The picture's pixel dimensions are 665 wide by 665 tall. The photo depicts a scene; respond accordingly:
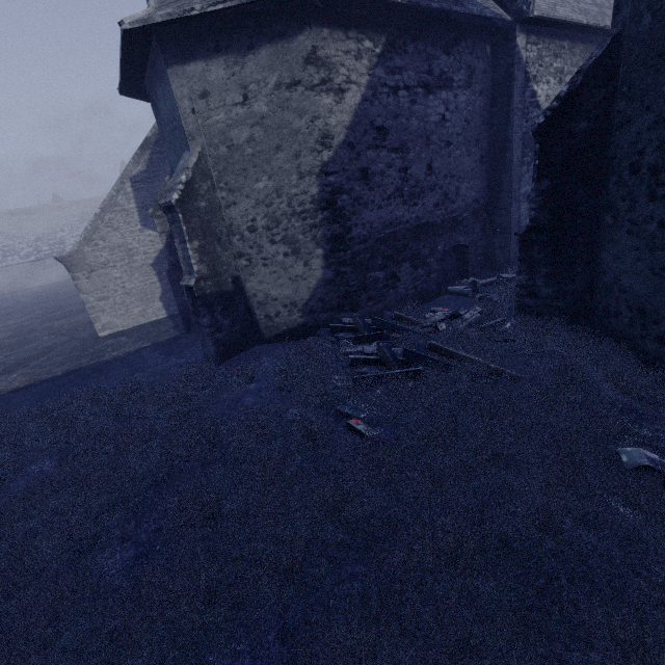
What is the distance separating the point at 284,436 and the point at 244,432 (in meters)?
0.71

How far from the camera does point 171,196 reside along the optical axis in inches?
290

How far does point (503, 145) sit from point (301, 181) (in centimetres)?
665

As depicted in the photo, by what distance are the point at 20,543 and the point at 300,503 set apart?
371 cm

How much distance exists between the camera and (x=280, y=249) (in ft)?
27.7

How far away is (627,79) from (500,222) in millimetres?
6136

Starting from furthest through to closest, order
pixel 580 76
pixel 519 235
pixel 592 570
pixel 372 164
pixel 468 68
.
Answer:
1. pixel 468 68
2. pixel 372 164
3. pixel 519 235
4. pixel 580 76
5. pixel 592 570

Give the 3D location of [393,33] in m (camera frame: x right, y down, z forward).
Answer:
(1.39, -6.83, 7.60)

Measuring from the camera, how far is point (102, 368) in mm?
10047

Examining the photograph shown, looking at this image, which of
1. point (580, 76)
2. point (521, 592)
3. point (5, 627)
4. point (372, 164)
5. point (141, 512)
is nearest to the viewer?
point (521, 592)

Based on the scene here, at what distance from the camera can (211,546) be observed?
3.80m

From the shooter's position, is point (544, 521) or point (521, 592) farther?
point (544, 521)

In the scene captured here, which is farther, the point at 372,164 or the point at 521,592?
the point at 372,164

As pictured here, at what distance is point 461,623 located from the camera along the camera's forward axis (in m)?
2.59

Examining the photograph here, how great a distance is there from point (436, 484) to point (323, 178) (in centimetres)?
672

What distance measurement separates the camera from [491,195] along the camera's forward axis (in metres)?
10.9

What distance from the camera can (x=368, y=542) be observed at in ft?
11.9

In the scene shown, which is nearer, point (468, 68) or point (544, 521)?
point (544, 521)

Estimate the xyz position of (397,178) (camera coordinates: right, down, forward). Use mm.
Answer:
(1675, -3981, 8578)

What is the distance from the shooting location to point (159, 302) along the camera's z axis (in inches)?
566

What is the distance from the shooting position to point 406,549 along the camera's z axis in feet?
10.2

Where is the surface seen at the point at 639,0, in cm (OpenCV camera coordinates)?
(420, -454, 455)

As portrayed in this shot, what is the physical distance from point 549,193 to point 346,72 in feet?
16.2
